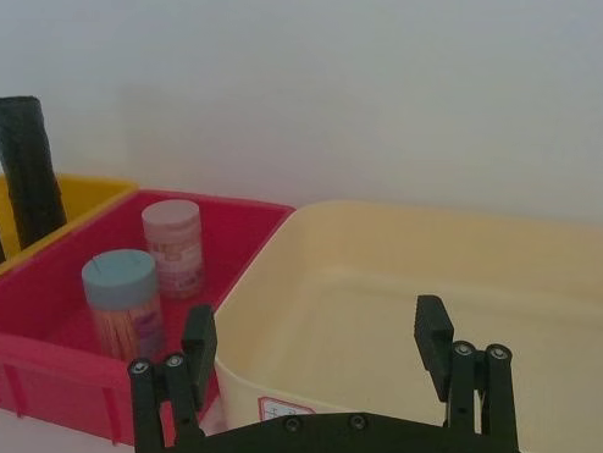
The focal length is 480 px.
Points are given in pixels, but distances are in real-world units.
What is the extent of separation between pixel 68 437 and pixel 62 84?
1.342 feet

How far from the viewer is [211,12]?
45.8 cm

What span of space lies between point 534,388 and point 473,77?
253mm

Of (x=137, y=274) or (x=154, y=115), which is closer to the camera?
(x=137, y=274)

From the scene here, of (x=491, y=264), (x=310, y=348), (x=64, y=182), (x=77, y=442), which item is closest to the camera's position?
(x=77, y=442)

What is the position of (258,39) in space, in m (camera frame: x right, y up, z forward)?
(-0.042, 0.180, 0.455)

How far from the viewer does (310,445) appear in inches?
4.37

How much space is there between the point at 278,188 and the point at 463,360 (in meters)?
0.387

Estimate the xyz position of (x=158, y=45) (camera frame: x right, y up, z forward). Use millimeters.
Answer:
(-149, 188, 491)

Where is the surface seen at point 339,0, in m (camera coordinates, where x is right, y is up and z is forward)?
(0.034, 0.199, 0.415)

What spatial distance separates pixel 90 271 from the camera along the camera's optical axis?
1.059ft

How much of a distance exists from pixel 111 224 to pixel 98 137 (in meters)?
0.171

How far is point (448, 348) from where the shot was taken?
0.153 metres

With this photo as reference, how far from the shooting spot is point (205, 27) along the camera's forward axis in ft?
1.529

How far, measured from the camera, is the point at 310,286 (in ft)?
1.449

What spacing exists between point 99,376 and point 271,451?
0.184 metres

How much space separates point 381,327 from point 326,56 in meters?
0.249

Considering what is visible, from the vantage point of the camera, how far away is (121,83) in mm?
525

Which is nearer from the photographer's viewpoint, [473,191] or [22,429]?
[22,429]

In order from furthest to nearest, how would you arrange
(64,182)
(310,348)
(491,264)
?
(64,182), (491,264), (310,348)

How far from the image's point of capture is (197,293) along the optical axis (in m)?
0.433

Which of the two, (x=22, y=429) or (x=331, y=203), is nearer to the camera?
(x=22, y=429)

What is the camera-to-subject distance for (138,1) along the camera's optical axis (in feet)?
1.564
